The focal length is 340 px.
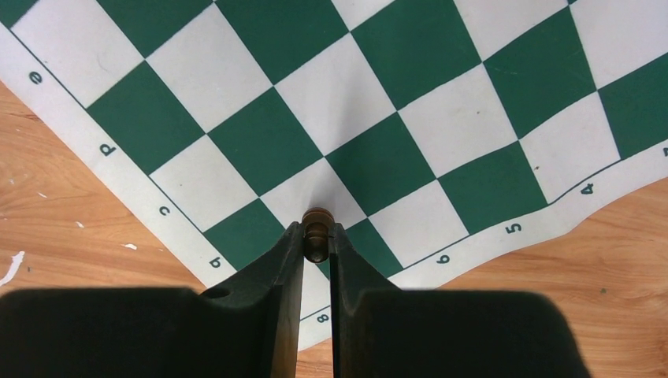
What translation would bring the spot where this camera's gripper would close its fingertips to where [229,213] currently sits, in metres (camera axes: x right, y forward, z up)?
(-0.043, 0.016, 0.006)

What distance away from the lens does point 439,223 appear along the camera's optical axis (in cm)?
16.5

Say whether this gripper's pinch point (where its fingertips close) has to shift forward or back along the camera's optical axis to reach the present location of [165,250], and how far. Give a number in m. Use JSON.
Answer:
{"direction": "forward", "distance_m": 0.027}

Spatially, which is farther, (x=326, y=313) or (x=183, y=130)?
(x=326, y=313)

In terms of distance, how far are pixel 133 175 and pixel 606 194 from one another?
0.222 m

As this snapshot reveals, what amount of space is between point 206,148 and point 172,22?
2.03 inches

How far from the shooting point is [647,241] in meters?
0.170

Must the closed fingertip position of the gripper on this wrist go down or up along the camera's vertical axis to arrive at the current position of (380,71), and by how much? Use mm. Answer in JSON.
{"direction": "up", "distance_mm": 66}

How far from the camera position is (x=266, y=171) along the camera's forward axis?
0.512ft

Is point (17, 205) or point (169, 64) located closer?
point (169, 64)

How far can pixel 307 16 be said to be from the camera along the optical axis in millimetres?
129

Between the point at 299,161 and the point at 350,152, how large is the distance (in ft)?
0.077

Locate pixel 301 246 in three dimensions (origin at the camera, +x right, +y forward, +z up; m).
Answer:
(-0.011, 0.122, -0.021)

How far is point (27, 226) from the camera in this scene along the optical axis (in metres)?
0.171

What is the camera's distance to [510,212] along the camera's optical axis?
0.161 metres

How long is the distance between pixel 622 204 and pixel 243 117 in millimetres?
183

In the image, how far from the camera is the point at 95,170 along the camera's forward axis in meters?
0.157

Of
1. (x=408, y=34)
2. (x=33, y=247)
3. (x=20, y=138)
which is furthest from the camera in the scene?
(x=33, y=247)

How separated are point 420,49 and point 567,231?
0.114 m

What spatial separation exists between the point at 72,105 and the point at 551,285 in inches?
9.86

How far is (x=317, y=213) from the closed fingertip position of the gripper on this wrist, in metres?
0.012

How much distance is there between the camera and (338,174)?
0.511 feet

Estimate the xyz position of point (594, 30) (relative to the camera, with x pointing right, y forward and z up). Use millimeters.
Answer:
(102, 130, 60)

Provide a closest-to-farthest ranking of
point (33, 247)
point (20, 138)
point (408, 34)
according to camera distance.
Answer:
point (408, 34), point (20, 138), point (33, 247)

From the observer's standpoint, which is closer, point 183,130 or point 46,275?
point 183,130

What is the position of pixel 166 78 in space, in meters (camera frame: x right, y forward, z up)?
(-0.068, 0.139, 0.045)

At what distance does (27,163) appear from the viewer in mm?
157
